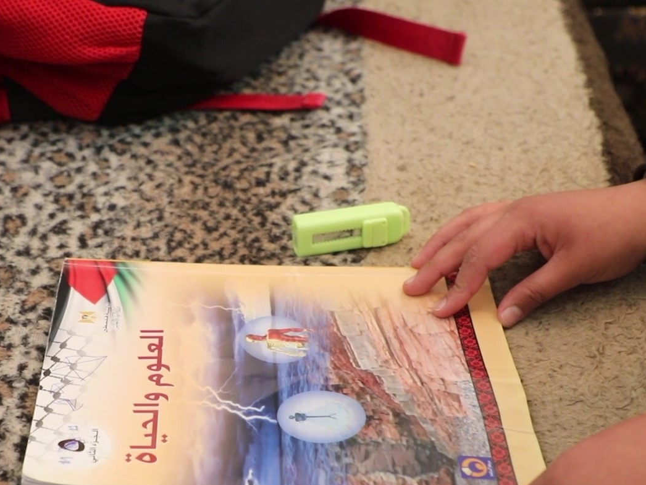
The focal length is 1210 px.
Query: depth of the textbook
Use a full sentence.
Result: The depth of the textbook is 65.8 centimetres.
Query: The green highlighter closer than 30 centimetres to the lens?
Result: no
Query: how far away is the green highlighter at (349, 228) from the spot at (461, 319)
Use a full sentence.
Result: As the crow flies, the spot at (461, 319) to the green highlighter at (349, 228) is 9.5 centimetres.
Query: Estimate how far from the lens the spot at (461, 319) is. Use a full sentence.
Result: The spot at (461, 319) appears at a camera distance of 70.4 centimetres.
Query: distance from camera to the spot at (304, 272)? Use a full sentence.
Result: The photo places the spot at (304, 272) at a depth of 73.4 centimetres.
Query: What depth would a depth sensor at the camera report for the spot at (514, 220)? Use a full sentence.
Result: The camera depth at the spot at (514, 220) is 70.6 centimetres.
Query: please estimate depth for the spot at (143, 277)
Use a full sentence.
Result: The range from the camera to the spot at (143, 277) is 72.8 centimetres.
